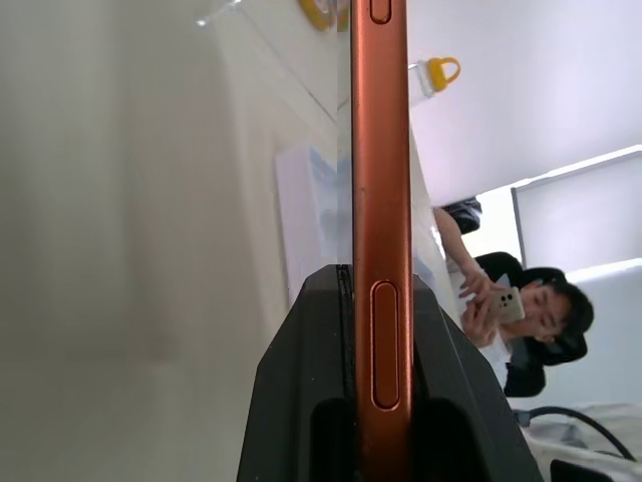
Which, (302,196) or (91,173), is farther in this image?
(302,196)

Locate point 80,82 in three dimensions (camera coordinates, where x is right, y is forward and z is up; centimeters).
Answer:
(-7.2, 11.7, 4.8)

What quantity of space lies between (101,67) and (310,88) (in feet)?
0.702

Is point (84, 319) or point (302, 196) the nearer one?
point (84, 319)

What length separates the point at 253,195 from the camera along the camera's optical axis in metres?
0.192

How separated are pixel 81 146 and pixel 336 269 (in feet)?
0.270

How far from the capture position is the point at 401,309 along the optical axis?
60 millimetres

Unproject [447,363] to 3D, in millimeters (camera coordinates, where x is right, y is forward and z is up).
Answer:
(21, 65, -20)

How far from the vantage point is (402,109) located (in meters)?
0.064

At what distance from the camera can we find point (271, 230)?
0.648 feet

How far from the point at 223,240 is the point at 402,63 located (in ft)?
0.369

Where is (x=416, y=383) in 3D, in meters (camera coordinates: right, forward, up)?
(0.015, 0.063, -0.022)

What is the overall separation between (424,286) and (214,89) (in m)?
0.153

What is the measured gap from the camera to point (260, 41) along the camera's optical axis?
25.2cm

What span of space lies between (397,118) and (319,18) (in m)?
0.361

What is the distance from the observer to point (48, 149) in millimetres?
102

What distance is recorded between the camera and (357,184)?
0.063 m

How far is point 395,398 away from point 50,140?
0.106 metres

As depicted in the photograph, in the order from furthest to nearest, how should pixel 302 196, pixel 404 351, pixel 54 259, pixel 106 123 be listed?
1. pixel 302 196
2. pixel 106 123
3. pixel 54 259
4. pixel 404 351

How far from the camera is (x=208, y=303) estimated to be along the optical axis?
0.140 metres

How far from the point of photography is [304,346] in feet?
0.221

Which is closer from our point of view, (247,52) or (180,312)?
(180,312)

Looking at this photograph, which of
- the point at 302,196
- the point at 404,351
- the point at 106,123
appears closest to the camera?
the point at 404,351
